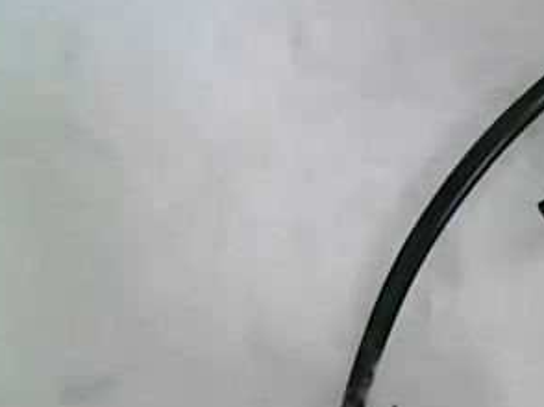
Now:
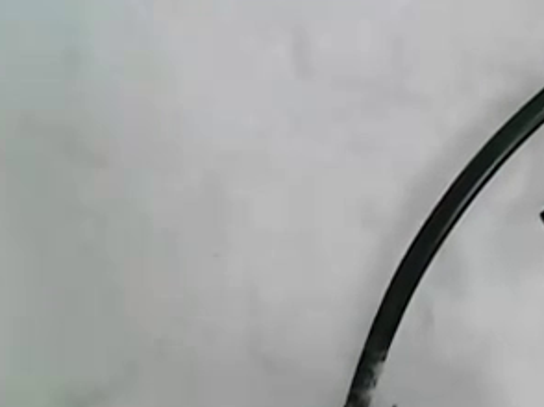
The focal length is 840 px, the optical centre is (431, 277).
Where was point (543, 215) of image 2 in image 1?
[540, 205]
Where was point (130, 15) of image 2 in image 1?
[128, 9]
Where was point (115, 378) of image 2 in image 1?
[114, 370]
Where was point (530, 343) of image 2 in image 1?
[527, 334]
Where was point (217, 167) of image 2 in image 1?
[215, 160]
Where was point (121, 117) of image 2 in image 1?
[119, 110]
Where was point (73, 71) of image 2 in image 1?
[71, 64]
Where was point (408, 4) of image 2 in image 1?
out of view
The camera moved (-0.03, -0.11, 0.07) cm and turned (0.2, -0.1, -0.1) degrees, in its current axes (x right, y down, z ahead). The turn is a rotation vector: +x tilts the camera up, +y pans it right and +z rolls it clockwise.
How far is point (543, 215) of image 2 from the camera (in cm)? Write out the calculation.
Match in image 1: (540, 205)
Lens distortion: small
With the camera's turn undone = (540, 205) rotated by (-0.2, 0.1, 0.1) degrees = (542, 208)
Shift in y = 208 - 215 = -7 px, too small to triangulate
Depth by eye ≈ 14.3 cm
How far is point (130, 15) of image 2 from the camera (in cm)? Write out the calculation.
Match in image 1: (128, 9)
Lens distortion: small
With the camera's turn undone = (128, 9) rotated by (-0.2, 0.1, 0.1) degrees = (130, 12)
Shift in y = 12 - 15 = -3 px, too small to triangulate
Depth by eye ≈ 15.8 cm
